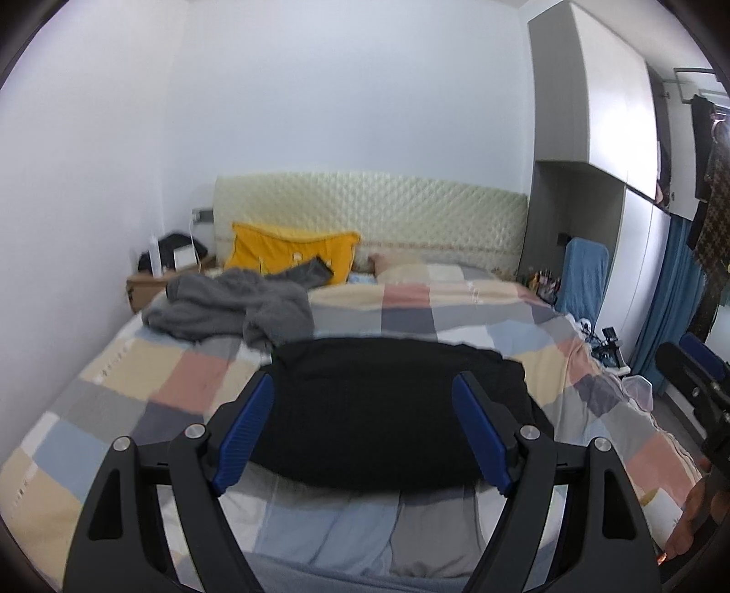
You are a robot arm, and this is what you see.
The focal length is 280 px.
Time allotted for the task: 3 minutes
Input: In three-dimensional space, how far apart are the headboard at (x=368, y=214) and the yellow pillow at (x=292, y=251)? (Unit: centimetres) Number only.
Output: 42
Input: Is the yellow pillow at (x=292, y=251) in front of the spot at (x=388, y=409), as seen from the camera? Answer yes or no.
Output: no
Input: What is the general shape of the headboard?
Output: The headboard is a wide rectangle.
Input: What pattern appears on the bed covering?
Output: The bed covering has a patchwork pattern of multicoloured blocks.
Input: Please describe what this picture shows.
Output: The picture shows a bedroom in which a black garment and a crumpled grey item lie on a bed, with cabinets to the right and the dark and blue fingers of a gripper in the foreground.
Input: I'd like to know the distance between the spot at (x=388, y=409) and the bed at (x=138, y=392). (Unit: centimetres) Number only.
Output: 60
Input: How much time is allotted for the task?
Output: The time allotted for the task is 3 minutes.
Input: Is it the case that the headboard at (x=368, y=214) is closer to the camera than the crumpled grey garment at (x=227, y=306)? Answer yes or no.
Output: no
